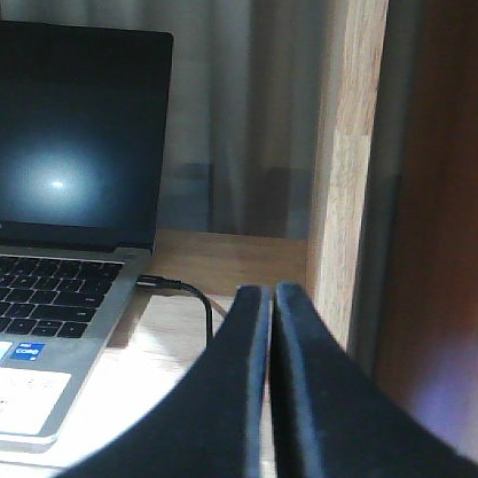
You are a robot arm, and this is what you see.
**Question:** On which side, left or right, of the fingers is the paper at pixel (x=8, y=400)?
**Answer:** left

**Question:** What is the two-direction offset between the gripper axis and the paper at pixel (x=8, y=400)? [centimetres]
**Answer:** 16.0 to the left, 18.1 down

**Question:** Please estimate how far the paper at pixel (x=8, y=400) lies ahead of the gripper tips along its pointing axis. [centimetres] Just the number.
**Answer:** 18.2

